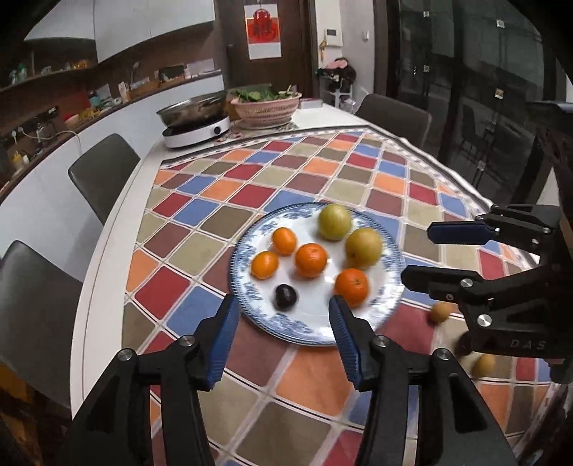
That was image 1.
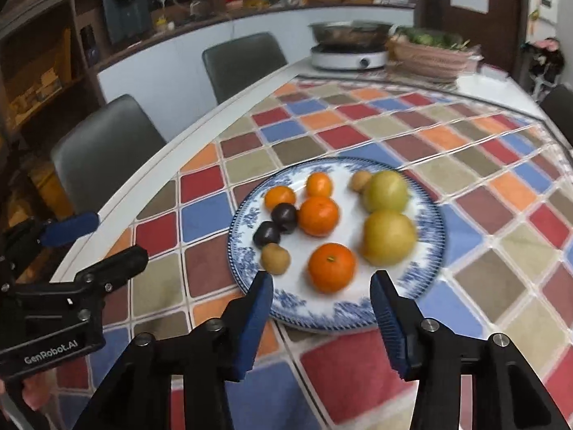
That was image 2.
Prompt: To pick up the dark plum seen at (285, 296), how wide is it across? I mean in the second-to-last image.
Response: About 0.024 m

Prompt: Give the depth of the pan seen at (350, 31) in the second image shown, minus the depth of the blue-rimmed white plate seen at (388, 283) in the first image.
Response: 0.324 m

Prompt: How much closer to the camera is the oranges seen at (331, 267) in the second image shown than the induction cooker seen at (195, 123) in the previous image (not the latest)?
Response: 0.407 m

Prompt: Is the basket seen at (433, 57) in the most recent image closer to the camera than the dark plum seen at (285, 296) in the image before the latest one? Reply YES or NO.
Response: NO

